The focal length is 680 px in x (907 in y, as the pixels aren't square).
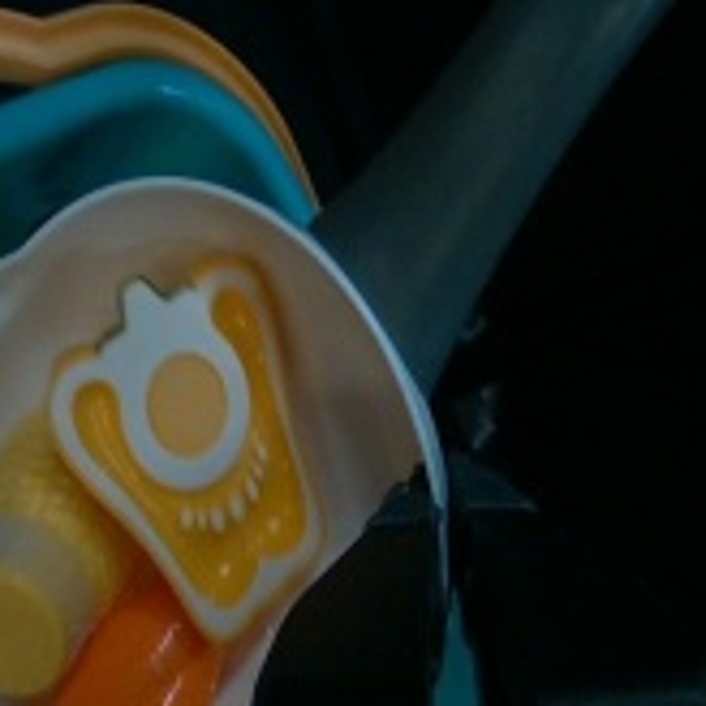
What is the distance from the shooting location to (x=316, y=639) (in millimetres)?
82

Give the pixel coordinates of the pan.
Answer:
(346, 449)

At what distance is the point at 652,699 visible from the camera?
0.226 ft

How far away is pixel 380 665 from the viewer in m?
0.08

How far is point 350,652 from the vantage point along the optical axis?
3.13 inches
